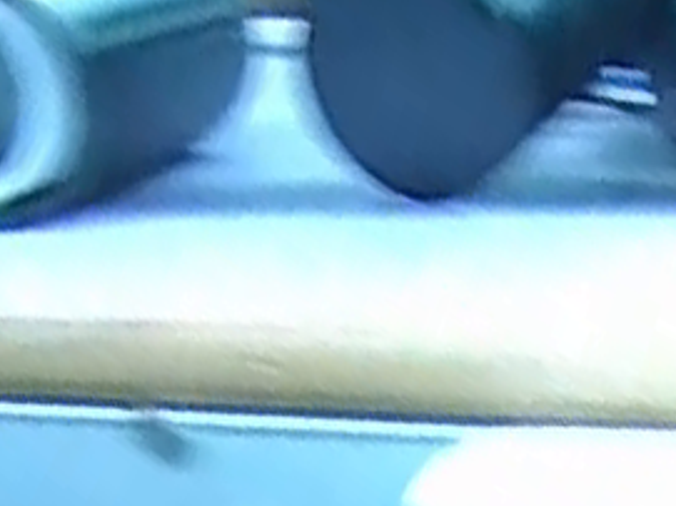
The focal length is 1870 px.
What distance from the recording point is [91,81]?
0.40 meters

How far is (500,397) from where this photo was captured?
28.3cm

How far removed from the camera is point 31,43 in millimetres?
388

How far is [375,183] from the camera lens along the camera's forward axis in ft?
1.30

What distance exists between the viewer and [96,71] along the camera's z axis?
0.40 meters

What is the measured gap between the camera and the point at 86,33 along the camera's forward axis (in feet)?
1.29
